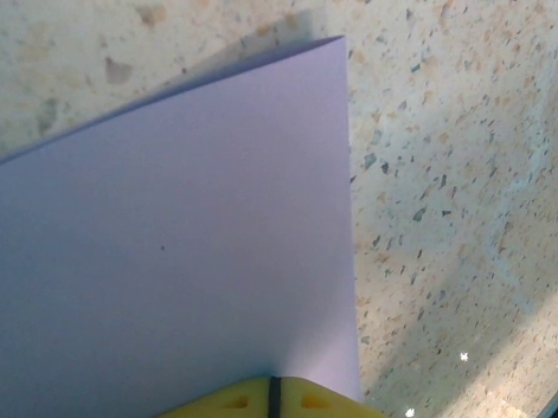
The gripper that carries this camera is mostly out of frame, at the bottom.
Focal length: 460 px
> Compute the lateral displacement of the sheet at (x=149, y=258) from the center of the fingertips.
Left 1.7 centimetres.
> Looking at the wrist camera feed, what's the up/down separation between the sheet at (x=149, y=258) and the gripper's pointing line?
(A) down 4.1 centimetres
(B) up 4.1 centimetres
(B) up 4.1 centimetres
